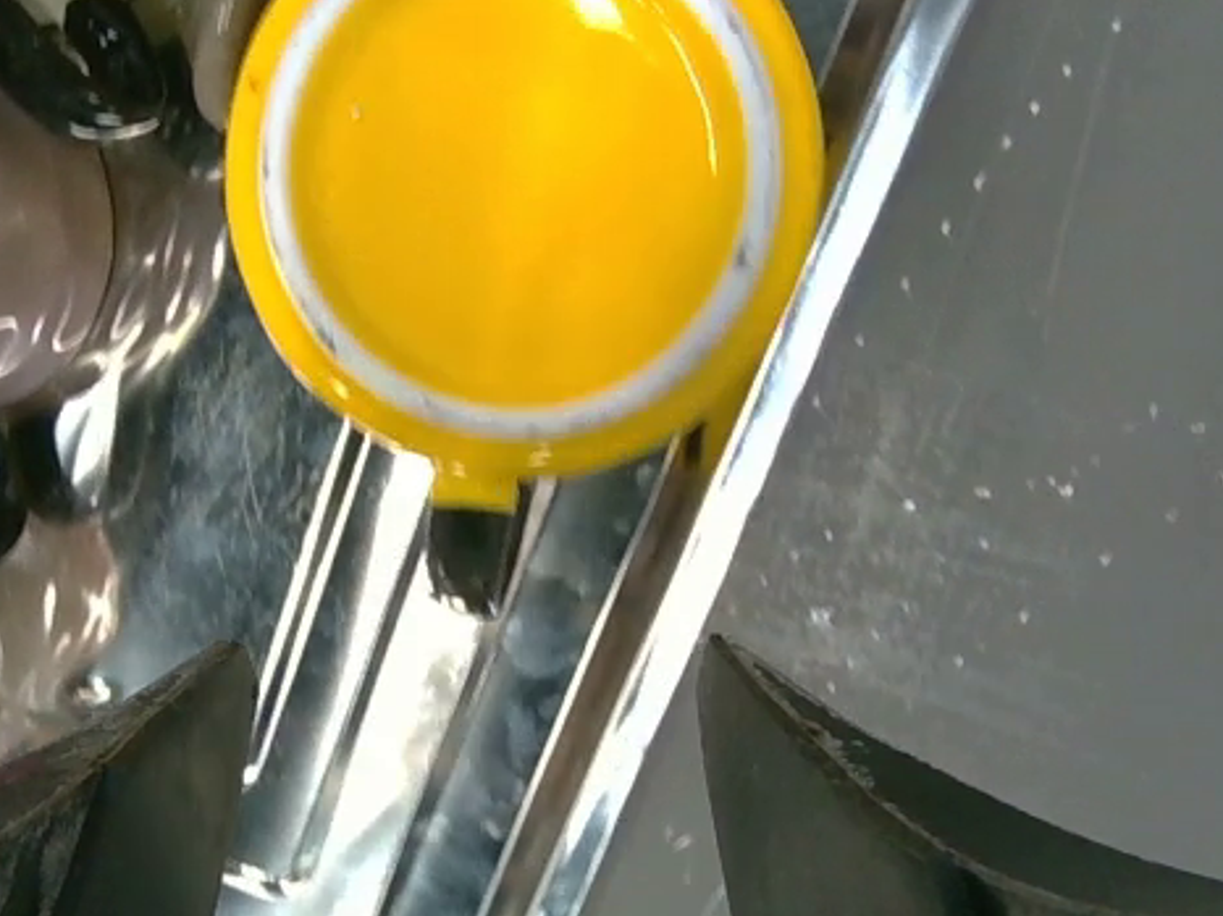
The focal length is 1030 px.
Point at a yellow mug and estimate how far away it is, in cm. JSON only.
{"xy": [528, 122], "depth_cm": 13.6}
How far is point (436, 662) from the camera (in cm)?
24.3
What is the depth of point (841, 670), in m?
0.23
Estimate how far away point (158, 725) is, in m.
0.11
